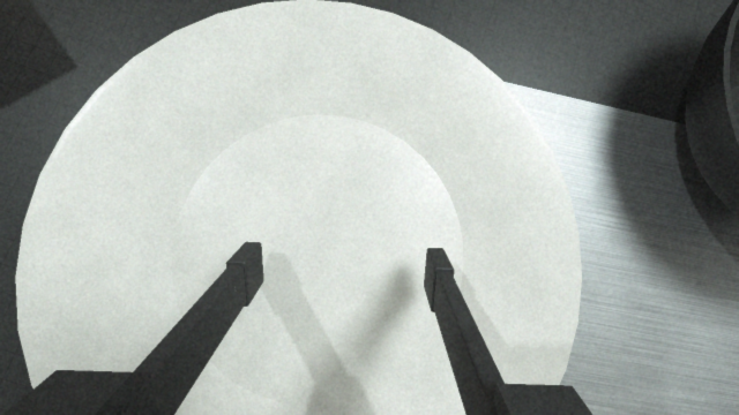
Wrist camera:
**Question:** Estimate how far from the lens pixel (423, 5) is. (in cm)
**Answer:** 19.3 cm

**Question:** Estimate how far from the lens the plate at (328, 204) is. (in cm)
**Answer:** 16.6 cm

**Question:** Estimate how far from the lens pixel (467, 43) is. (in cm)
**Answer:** 19.2 cm

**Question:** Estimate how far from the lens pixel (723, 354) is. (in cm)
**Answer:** 18.2 cm

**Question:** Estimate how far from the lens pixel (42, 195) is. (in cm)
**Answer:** 13.9 cm

